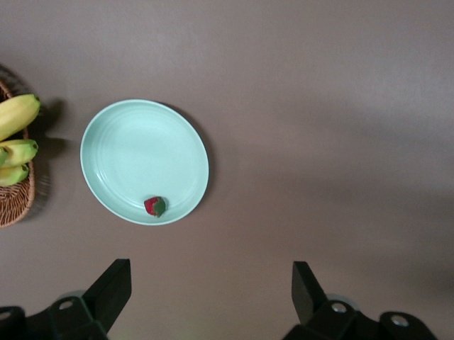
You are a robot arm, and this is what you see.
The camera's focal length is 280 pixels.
Regardless of apparent size in the photo, which is smaller, the mint-green plate at x=142, y=152 or the small strawberry at x=154, y=205?
Answer:
small strawberry
Looking from the mint-green plate at x=142, y=152 in the image, is the small strawberry at x=154, y=205 up or down?
Answer:
down
Looking at the picture, would you say the brown wicker basket at x=18, y=196 is left or right of the mint-green plate at x=142, y=152?
Answer:
left
To end up at the brown wicker basket at x=18, y=196, should the small strawberry at x=154, y=205 be nudged left or right?
Answer:
left
